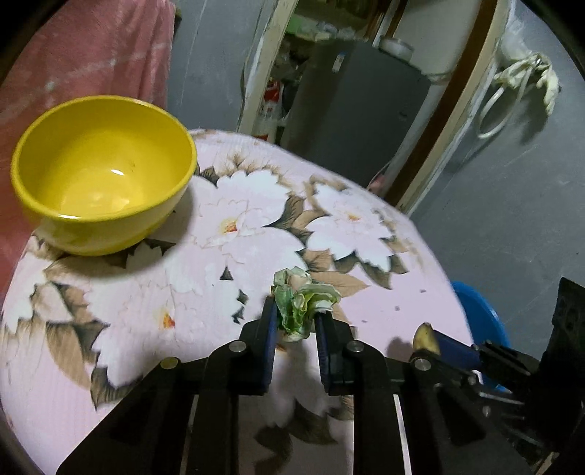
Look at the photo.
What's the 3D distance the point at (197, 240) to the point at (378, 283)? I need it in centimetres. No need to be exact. approx 16 cm
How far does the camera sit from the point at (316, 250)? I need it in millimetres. 193 mm, roughly.
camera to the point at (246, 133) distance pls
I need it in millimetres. I'd say 550 mm.
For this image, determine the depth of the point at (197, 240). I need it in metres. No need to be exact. Roughly 0.16 m.
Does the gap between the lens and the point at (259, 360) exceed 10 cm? No.
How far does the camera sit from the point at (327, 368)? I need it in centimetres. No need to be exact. Maybe 7 cm.
